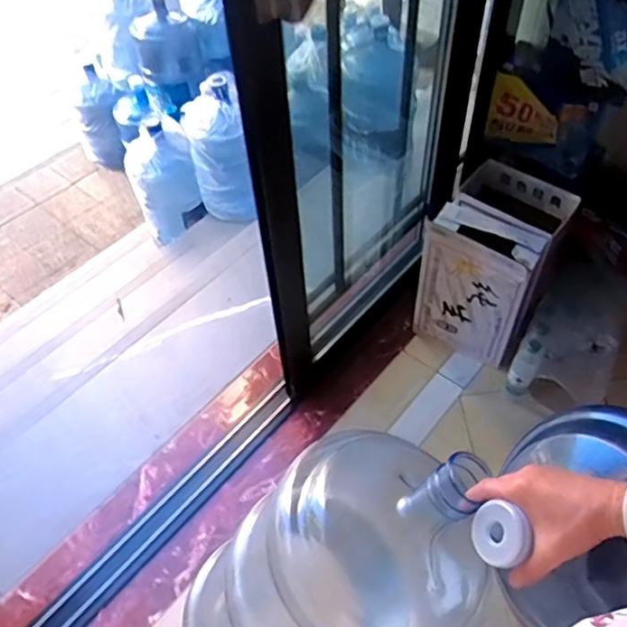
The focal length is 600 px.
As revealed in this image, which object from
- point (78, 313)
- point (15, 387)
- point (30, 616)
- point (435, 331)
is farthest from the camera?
point (78, 313)

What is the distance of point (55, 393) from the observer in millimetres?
1705

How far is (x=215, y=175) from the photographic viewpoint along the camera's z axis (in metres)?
2.157

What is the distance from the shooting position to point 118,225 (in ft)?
9.259

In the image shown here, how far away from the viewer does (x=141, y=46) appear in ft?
8.211

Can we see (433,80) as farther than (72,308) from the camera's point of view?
No

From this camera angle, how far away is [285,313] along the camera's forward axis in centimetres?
136.8

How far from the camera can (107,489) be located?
1.538 metres

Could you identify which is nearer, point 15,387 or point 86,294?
point 15,387

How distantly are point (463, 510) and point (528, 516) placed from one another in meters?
0.062

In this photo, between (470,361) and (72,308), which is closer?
(470,361)

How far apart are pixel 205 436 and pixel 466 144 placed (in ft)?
3.511

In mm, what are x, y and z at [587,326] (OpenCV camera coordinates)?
(697, 32, 1475)

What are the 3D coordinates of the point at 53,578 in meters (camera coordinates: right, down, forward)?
(-0.581, 0.598, 1.368)

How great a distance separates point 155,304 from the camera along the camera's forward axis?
195.1 cm

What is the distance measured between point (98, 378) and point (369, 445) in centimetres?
114.0

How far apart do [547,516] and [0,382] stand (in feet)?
6.417

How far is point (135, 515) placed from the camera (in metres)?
1.451

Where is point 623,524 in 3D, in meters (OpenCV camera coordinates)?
(0.248, 0.168, 0.448)

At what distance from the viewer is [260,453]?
151.5cm

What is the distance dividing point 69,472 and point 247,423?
461 millimetres

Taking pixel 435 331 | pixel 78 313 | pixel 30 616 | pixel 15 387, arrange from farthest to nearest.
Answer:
pixel 78 313
pixel 15 387
pixel 435 331
pixel 30 616

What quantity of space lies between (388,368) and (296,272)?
510mm
